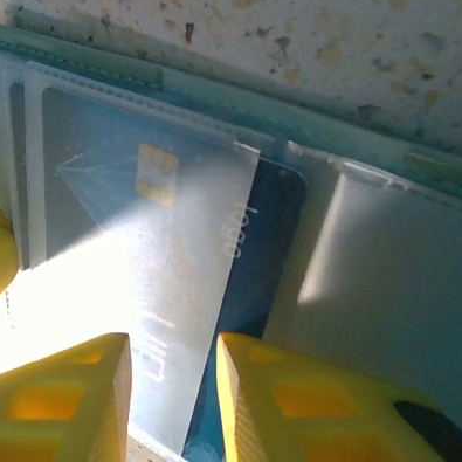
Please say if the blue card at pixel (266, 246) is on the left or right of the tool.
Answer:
right
